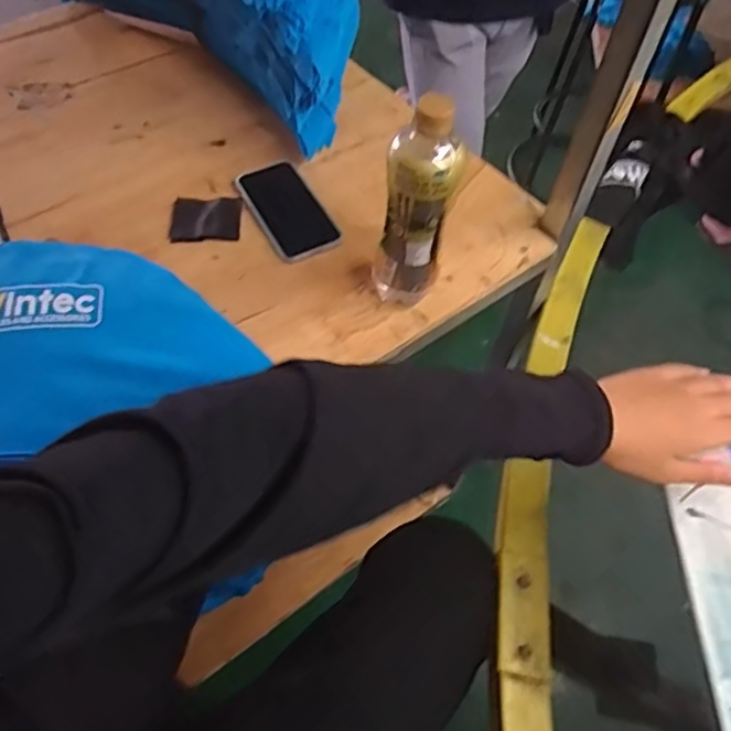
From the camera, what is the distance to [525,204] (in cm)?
75.2

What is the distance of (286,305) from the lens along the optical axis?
63.9 cm

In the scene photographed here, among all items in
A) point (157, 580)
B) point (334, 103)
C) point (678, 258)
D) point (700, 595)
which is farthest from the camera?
point (678, 258)

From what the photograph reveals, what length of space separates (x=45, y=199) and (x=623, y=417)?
634 mm

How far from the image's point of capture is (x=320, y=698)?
55.0 centimetres

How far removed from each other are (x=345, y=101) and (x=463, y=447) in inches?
21.57

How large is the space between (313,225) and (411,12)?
1.965ft

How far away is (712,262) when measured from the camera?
1.83m

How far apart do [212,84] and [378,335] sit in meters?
0.47

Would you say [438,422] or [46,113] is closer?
[438,422]

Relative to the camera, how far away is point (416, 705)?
550 millimetres

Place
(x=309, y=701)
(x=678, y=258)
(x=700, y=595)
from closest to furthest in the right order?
(x=700, y=595), (x=309, y=701), (x=678, y=258)

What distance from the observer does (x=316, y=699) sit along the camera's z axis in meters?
0.55

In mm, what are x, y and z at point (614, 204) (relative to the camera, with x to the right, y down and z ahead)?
(372, -246, 982)

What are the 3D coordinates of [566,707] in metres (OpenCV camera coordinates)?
(0.344, 0.589, 1.229)

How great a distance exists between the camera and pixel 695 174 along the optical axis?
193.7cm

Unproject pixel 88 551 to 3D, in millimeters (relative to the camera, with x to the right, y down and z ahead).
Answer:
(-118, 78, 275)

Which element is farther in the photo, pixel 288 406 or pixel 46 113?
pixel 46 113

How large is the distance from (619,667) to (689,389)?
0.37 metres

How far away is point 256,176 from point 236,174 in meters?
0.03

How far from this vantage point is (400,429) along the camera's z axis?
395mm

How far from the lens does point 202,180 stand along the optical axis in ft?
2.41

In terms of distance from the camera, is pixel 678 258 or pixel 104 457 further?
pixel 678 258
